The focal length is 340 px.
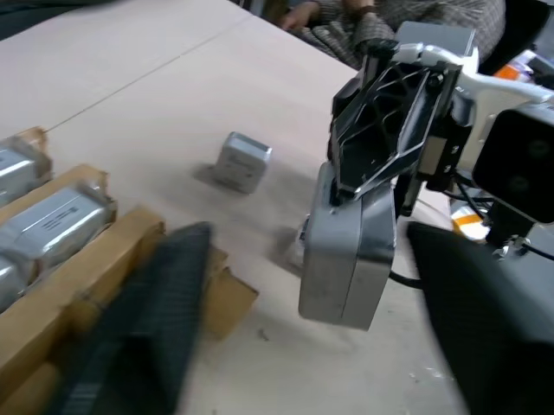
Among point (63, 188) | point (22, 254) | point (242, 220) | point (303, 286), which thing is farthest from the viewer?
point (242, 220)

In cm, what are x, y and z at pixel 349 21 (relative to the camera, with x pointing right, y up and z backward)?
(20.5, 55.7, -99.8)

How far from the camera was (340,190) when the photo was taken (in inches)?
4.07

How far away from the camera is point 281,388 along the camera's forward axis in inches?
7.63

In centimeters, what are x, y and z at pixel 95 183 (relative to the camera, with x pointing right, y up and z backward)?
(-10.4, 1.5, -19.2)

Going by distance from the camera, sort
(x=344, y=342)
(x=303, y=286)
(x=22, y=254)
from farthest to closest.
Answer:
1. (x=344, y=342)
2. (x=22, y=254)
3. (x=303, y=286)

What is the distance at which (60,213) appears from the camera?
0.158 m

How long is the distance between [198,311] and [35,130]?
181 mm

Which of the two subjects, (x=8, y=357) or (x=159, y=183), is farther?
(x=159, y=183)

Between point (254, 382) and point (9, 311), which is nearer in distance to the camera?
point (9, 311)

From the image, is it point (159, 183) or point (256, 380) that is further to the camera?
point (159, 183)

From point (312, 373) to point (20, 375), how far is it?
0.147 meters

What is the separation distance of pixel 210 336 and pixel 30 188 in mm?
126

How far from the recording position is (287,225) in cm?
28.7

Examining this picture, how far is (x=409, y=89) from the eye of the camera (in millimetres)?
120

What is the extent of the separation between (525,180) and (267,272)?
0.534 ft

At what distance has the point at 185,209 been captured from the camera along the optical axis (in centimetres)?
25.6

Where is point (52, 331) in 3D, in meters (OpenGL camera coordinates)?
(-0.095, -0.051, -0.141)

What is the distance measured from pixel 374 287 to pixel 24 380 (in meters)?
0.148

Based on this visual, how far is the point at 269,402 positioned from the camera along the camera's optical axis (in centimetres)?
18.6

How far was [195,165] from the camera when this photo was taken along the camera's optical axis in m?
0.293

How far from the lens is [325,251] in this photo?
101mm

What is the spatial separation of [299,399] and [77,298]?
130mm
